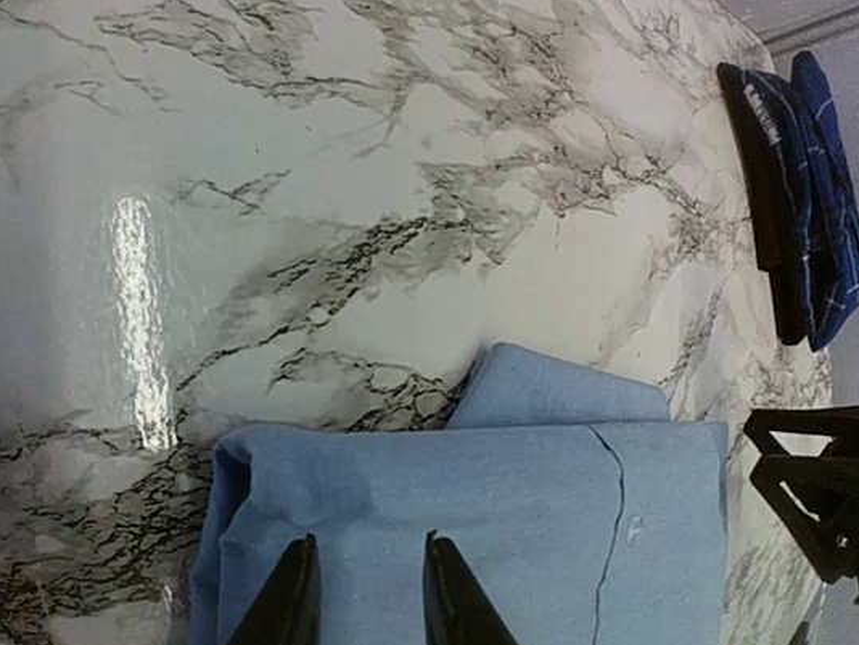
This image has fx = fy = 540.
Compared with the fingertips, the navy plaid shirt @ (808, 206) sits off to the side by 332 mm to the right.
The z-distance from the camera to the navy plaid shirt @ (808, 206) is 315 mm.
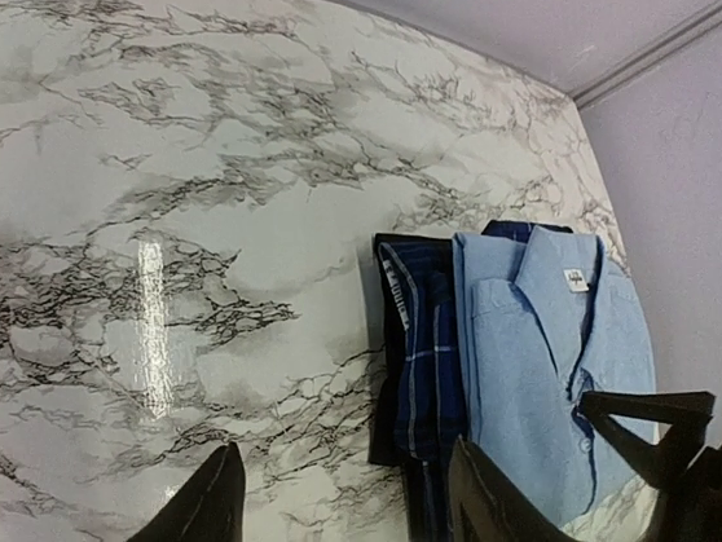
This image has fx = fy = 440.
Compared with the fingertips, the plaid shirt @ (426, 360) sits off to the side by 52 mm to the right.
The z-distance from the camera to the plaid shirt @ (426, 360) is 272 mm.
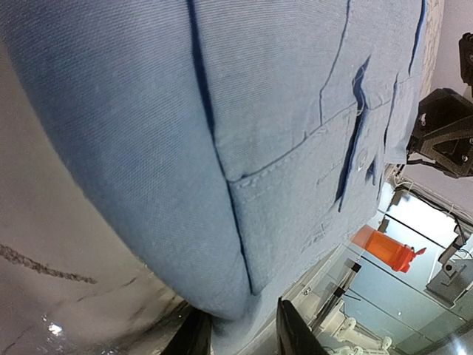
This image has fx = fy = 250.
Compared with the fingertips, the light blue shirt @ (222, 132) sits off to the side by 5 mm to the left.
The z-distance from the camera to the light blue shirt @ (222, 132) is 53 mm.
